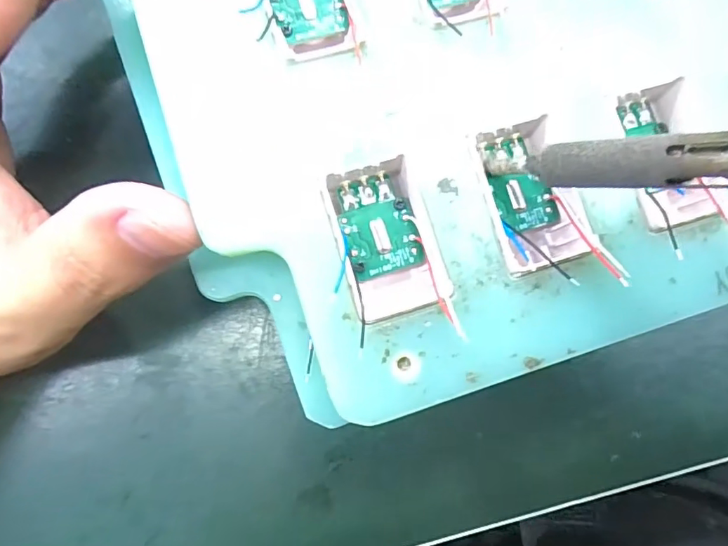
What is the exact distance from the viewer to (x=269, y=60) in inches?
4.12

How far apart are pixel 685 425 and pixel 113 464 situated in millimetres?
221

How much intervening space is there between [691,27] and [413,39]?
0.201 feet

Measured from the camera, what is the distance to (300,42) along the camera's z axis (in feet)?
0.375

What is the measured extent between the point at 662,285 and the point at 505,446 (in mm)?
113

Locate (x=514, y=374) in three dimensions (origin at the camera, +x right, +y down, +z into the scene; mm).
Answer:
(30, 20, 101)

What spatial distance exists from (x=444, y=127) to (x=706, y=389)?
176 mm

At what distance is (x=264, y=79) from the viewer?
0.344 ft

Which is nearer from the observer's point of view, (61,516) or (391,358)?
(391,358)

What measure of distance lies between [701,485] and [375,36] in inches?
12.86

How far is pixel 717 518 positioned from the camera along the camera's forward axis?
0.286 m

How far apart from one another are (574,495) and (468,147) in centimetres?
15.7

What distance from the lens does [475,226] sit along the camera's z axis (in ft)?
0.341

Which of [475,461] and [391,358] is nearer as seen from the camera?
[391,358]

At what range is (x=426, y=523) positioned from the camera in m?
0.193

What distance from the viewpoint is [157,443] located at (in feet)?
0.616

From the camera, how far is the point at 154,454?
0.188 metres

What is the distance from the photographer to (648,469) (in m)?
0.200

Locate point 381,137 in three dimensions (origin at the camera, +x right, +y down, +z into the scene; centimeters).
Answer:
(0.4, -2.8, 10.4)

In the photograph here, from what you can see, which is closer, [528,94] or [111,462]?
[528,94]

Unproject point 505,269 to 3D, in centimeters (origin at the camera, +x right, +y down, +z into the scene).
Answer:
(2.9, -0.1, 10.3)
